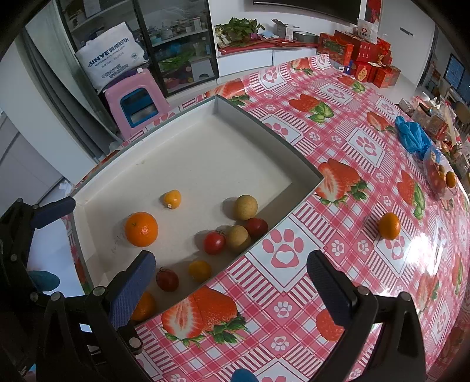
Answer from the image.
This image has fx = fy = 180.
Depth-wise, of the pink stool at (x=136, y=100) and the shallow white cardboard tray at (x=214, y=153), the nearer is the shallow white cardboard tray.
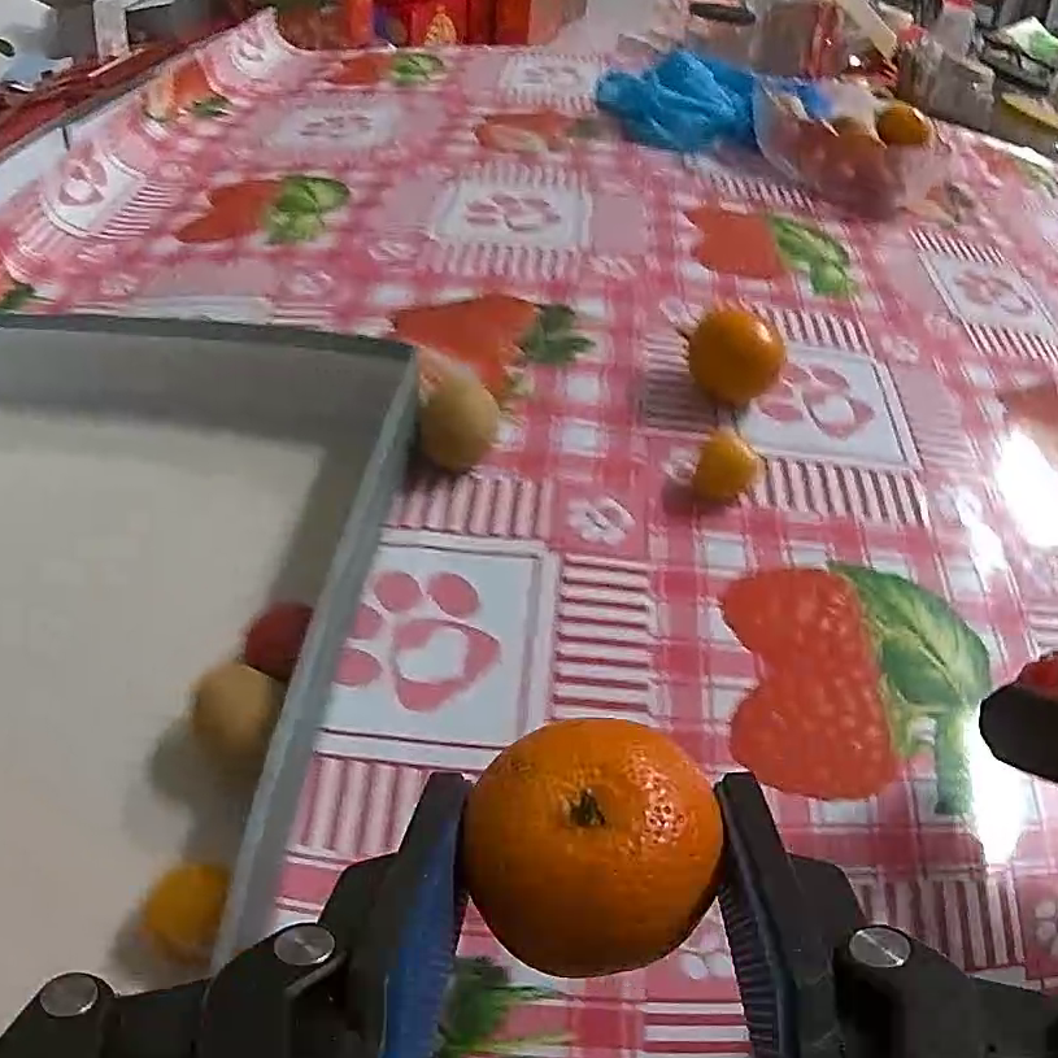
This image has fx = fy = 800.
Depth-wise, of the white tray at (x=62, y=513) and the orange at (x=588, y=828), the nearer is the orange.
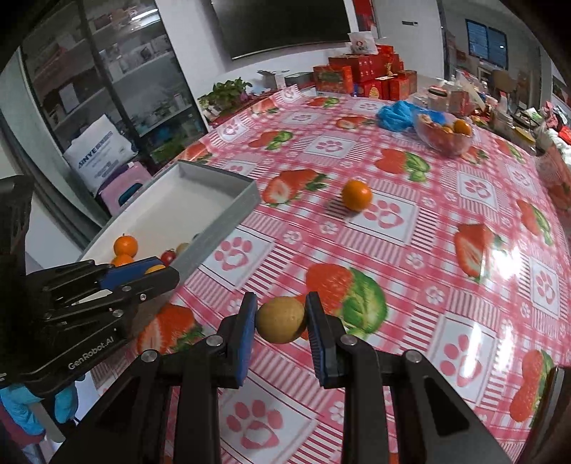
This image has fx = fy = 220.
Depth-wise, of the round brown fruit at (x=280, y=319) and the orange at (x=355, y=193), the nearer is the round brown fruit.
